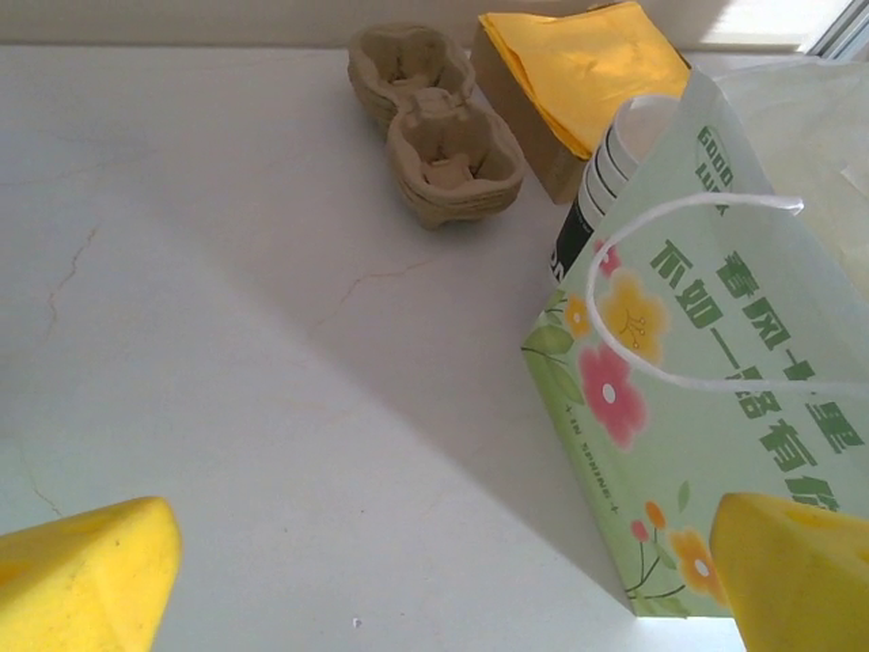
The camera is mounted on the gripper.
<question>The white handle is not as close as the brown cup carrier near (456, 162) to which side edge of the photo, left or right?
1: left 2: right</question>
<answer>1</answer>
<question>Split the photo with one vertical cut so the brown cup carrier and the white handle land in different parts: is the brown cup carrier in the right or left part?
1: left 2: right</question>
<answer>1</answer>
